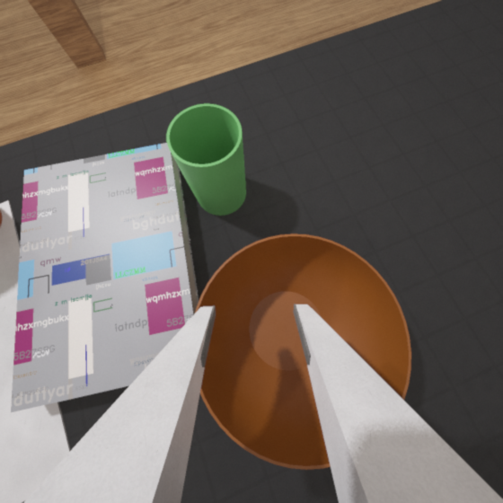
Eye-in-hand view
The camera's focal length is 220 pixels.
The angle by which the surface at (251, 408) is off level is 61 deg.
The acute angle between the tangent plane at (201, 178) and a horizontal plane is 90 deg.
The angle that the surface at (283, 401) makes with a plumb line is 40 deg.
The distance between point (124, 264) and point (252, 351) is 14.5 cm.
